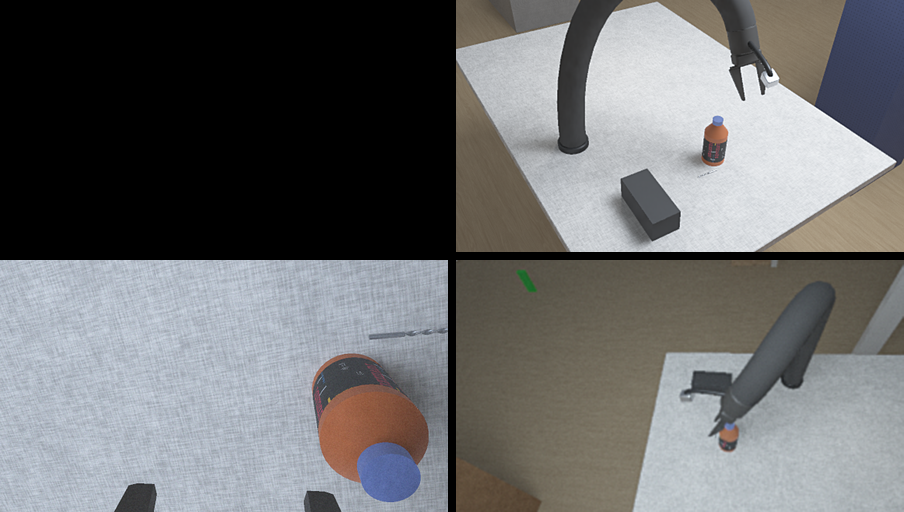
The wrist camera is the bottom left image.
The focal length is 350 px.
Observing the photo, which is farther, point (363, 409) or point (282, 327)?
point (282, 327)

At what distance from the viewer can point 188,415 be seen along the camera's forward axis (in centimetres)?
36.7

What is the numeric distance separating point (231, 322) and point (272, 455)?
0.14 m

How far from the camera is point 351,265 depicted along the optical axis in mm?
293

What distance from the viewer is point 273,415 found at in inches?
13.75

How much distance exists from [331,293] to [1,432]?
398 millimetres

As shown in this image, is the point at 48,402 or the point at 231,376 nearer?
the point at 231,376

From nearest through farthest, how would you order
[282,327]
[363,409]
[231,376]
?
1. [363,409]
2. [282,327]
3. [231,376]

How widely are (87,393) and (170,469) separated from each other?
4.86 inches

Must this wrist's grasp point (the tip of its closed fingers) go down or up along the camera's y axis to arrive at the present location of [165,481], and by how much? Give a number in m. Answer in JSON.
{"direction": "down", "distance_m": 0.074}

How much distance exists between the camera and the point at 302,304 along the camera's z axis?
12.22 inches

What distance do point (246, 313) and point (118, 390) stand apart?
0.16 m

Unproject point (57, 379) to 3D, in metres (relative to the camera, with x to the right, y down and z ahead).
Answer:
(-0.180, -0.006, 0.381)

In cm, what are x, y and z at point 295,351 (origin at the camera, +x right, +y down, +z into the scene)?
(6.5, -3.1, 32.5)

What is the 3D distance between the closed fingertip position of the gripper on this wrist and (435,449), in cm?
29.3

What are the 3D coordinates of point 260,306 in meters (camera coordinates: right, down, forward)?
(0.033, -0.072, 0.318)

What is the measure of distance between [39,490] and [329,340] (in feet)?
1.26

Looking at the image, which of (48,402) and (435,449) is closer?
(435,449)

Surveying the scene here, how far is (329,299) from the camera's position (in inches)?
12.02

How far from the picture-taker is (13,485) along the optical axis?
0.44m

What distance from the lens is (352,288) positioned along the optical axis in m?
0.30

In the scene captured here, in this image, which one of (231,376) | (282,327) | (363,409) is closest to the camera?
(363,409)

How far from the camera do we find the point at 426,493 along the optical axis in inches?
13.64

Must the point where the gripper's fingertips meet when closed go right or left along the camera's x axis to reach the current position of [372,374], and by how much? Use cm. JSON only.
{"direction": "right", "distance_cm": 10.5}

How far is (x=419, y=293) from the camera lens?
0.955 ft

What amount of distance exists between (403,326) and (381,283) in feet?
0.14

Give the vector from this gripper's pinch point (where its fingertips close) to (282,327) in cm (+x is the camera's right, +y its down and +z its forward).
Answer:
(5.1, -8.8, 20.6)
